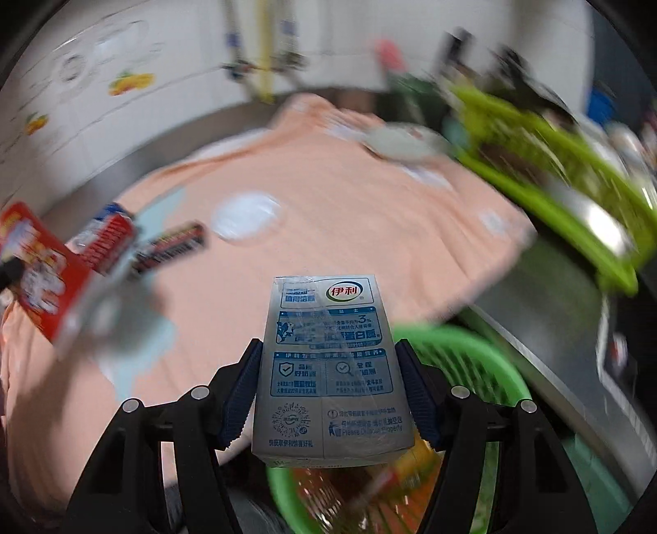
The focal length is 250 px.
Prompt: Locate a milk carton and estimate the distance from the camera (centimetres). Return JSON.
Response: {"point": [329, 370], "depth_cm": 10.1}

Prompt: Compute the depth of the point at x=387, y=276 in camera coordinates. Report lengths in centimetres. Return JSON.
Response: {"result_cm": 25.6}

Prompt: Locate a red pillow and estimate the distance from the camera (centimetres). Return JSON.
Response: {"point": null, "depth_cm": null}

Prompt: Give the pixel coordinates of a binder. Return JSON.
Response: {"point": null}

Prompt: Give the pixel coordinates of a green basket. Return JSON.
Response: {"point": [485, 370]}

